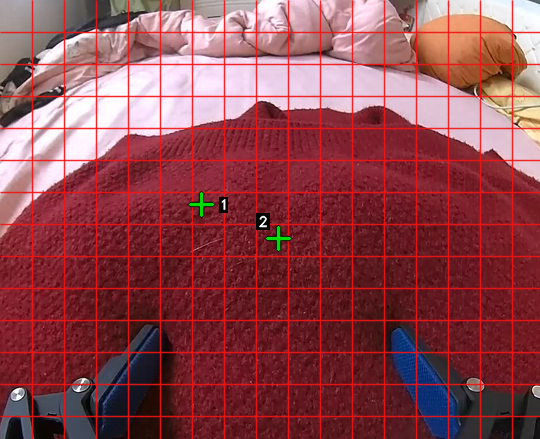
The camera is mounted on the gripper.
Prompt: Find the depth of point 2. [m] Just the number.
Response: 0.117

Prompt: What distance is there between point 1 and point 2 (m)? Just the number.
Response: 0.047

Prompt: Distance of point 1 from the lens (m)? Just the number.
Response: 0.136

